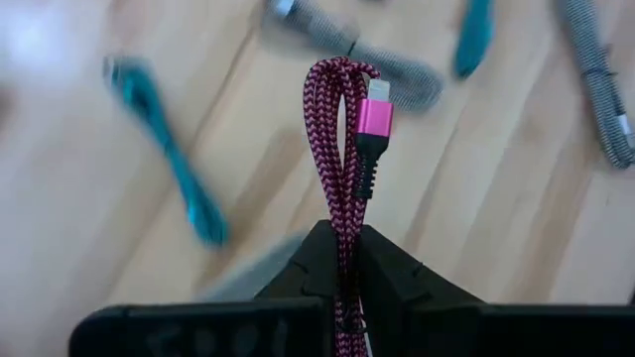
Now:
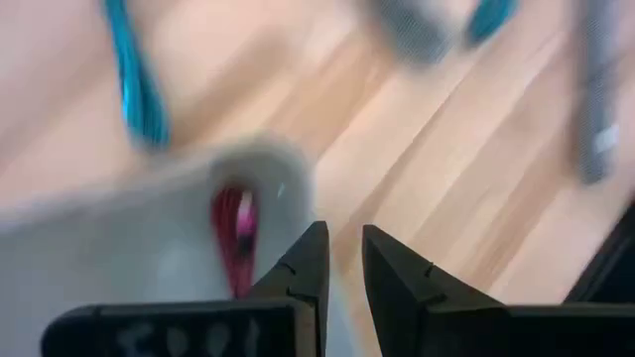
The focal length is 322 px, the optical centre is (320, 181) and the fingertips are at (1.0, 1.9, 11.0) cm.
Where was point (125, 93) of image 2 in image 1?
[191, 211]
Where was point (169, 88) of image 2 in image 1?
[221, 193]
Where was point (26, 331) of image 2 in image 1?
out of view
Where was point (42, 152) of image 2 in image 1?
[138, 269]
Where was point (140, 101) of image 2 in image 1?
[202, 213]
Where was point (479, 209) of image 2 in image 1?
[514, 218]
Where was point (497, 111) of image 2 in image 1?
[505, 127]
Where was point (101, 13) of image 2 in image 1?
[159, 152]
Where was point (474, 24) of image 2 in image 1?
[458, 62]
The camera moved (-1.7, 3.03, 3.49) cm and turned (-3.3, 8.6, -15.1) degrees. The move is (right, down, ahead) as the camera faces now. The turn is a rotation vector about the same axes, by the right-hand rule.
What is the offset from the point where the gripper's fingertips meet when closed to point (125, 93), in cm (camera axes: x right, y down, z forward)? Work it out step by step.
In image 1: (191, 211)
Lens distortion: small
Corrected for the turn = (191, 211) rotated by (3.3, -8.6, 15.1) degrees = (130, 150)
Parallax in y = 150 - 93 = 57 px
Pixels from centre = 150 - 181 = -31 px
Depth = (focal length × move down - pixels from centre × move ahead) / parallax = (322 × 3.03 - (-31) × 3.49) / 57 = (975.66 - (-108.19)) / 57 = 1083.85 / 57 = 19.0 cm
Right of the camera ≈ -11.7 cm
Down from the camera ≈ -5.2 cm
From the fingertips = (right, down, depth) - fingertips = (-11.7, -5.2, 19.0) - (1.0, 1.9, 11.0) = (-12.7, -7.1, 8.0) cm
Between the fingers? no
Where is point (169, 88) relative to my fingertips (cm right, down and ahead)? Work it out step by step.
In image 1: (221, 193)
Lens distortion: small
Corrected for the turn = (221, 193) rotated by (3.3, -8.6, 15.1) degrees = (168, 140)
Parallax in y = 140 - 88 = 52 px
Pixels from centre = 140 - 181 = -41 px
Depth = (focal length × move down - pixels from centre × move ahead) / parallax = (322 × 3.03 - (-41) × 3.49) / 52 = (975.66 - (-143.09)) / 52 = 1118.75 / 52 = 21.5 cm
Right of the camera = (x - centre x) × depth / focal length = (169 - 320) × 21.5 / 322 = -10.1 cm
Down from the camera = (y - centre y) × depth / focal length = (88 - 181) × 21.5 / 322 = -6.2 cm
From the fingertips = (right, down, depth) - fingertips = (-10.1, -6.2, 21.5) - (1.0, 1.9, 11.0) = (-11.1, -8.1, 10.5) cm
Between the fingers? no
